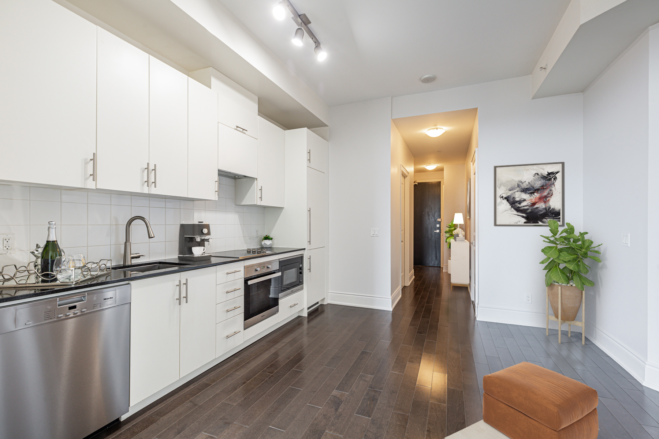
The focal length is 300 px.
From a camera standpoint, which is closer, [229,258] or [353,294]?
[229,258]

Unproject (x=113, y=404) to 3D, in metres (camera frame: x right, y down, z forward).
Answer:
(-1.22, 1.04, 1.70)

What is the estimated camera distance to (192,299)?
2.23m

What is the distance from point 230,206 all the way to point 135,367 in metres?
1.89

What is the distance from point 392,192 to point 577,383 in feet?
10.3

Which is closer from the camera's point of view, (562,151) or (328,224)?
(562,151)

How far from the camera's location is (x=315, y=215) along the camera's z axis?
4.10 m

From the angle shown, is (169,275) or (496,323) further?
(496,323)

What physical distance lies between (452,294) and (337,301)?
213cm

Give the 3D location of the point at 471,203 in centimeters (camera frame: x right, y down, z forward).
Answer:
(240, -27, 508)

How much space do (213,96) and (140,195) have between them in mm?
1076

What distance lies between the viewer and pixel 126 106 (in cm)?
197

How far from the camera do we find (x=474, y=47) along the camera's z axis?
3.00 meters

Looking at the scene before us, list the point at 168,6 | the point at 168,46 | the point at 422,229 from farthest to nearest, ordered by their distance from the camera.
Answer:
1. the point at 422,229
2. the point at 168,46
3. the point at 168,6

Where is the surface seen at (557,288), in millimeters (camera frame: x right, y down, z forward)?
(2360, 710, 3117)

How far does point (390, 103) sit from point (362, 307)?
291 centimetres

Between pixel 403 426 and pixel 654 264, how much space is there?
2.20 m

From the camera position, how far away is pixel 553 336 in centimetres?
321

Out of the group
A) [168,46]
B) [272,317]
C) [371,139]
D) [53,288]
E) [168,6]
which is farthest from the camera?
[371,139]

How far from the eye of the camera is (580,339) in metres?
3.12

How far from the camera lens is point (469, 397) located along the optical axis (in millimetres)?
2076

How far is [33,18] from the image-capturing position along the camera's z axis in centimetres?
152

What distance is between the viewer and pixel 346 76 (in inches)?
142
